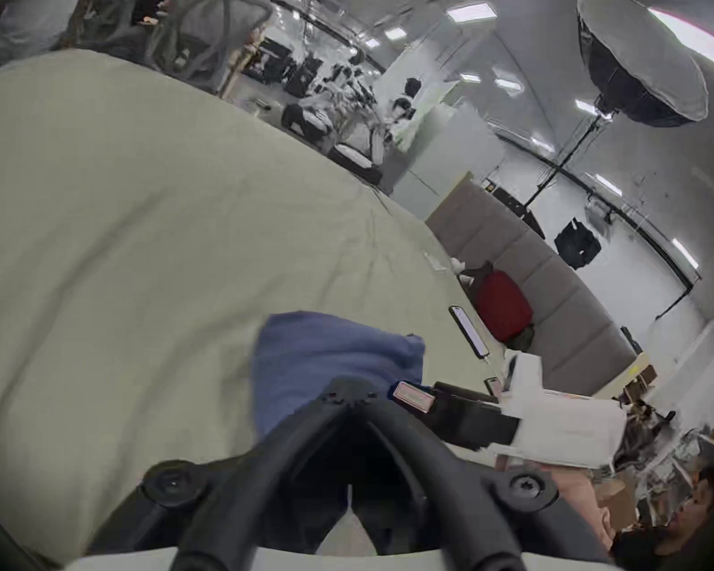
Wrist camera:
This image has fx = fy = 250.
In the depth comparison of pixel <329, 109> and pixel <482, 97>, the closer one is pixel <329, 109>.
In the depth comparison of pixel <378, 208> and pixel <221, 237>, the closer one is pixel <221, 237>.
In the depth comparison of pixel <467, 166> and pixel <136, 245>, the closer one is pixel <136, 245>.
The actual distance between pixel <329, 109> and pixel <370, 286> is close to 389.7 centimeters.
